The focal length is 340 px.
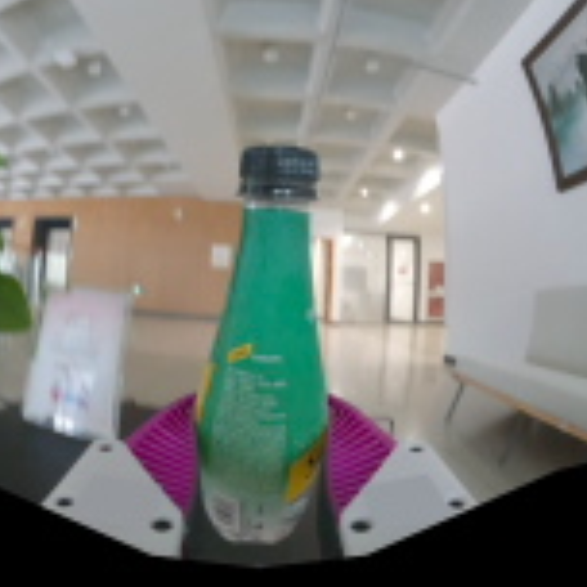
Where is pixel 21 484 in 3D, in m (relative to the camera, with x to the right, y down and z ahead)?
(-0.399, 0.315, 0.314)

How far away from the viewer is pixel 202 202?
759.7cm

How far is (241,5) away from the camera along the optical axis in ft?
7.166

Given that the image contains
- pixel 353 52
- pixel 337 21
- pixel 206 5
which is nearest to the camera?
pixel 206 5

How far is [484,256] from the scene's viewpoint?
2.878 m

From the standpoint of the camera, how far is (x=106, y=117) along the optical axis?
402.4 cm

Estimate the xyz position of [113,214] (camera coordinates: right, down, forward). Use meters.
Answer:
(-4.359, -1.880, 7.255)

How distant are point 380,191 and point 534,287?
18.048 ft

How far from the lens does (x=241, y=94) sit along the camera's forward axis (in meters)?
3.383

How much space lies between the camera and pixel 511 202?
7.783 ft

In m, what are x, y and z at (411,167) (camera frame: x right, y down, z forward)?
(2.226, -2.250, 5.674)

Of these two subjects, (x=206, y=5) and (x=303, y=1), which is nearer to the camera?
(x=206, y=5)

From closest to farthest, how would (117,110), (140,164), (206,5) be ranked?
(206,5) → (117,110) → (140,164)

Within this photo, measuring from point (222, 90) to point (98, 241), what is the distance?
5728 millimetres

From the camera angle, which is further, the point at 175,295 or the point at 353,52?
the point at 175,295

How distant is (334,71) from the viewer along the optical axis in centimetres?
323.3

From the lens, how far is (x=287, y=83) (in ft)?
10.999

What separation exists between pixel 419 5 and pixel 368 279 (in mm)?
6349

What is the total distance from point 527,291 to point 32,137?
7350 mm

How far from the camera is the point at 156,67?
8.519ft

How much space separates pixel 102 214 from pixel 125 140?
330.2 cm

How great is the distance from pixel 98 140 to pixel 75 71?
6.451 feet

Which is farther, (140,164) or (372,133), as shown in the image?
(140,164)
